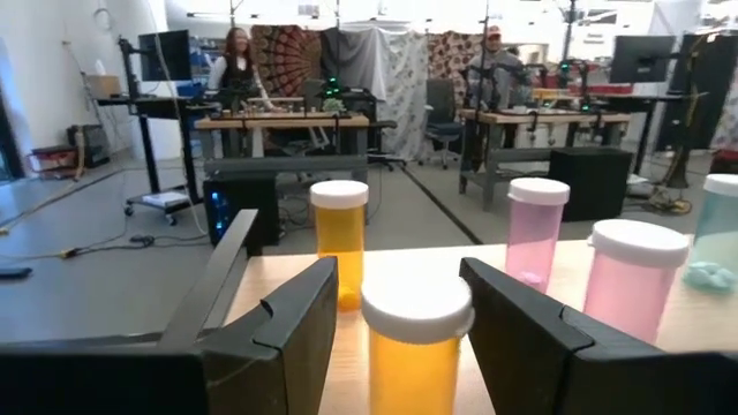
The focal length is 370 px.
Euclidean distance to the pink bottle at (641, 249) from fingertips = 7.8 centimetres
